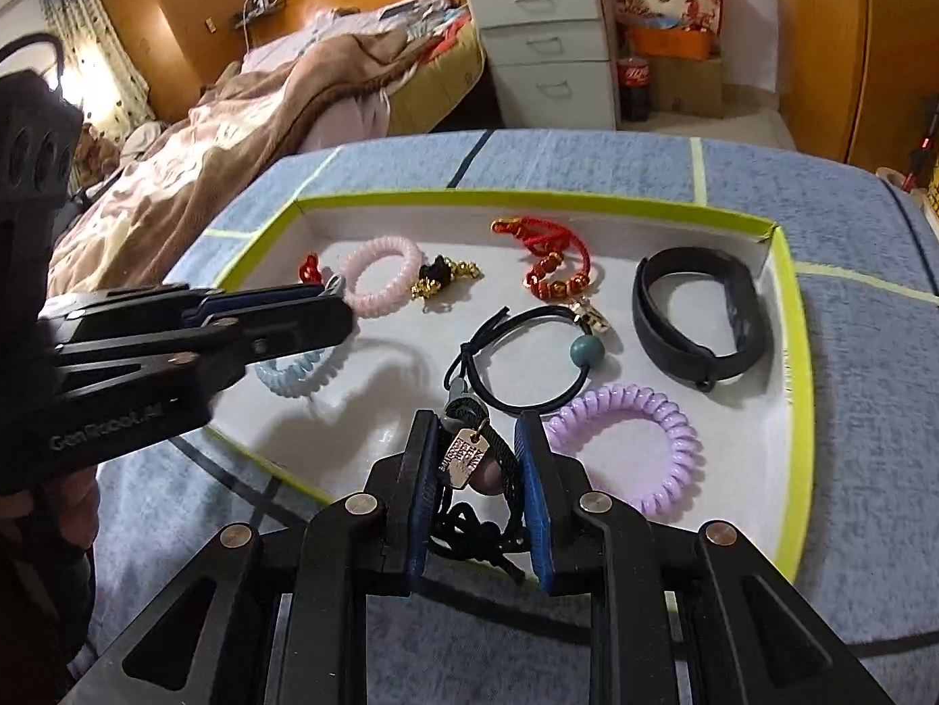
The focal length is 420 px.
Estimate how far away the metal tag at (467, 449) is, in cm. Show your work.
Real span ≈ 1.5 cm
Edge pixels: (448, 479), (478, 433)
Apparent span = √((478 - 448)² + (479 - 433)²) = 55 px
Distance = focal length × real span / apparent span = 420 × 1.5 / 55 = 11.5 cm
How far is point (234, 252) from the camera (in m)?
0.30
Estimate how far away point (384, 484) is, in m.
0.09
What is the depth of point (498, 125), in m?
1.41
